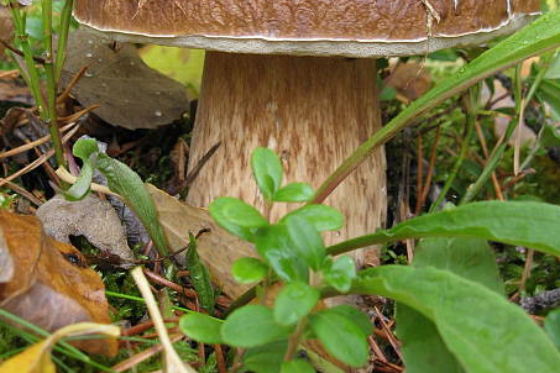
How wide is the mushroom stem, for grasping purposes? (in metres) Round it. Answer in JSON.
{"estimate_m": 0.05}

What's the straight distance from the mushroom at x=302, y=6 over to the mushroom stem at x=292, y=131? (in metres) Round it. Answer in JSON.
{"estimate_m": 0.06}

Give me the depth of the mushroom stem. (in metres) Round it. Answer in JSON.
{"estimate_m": 0.34}

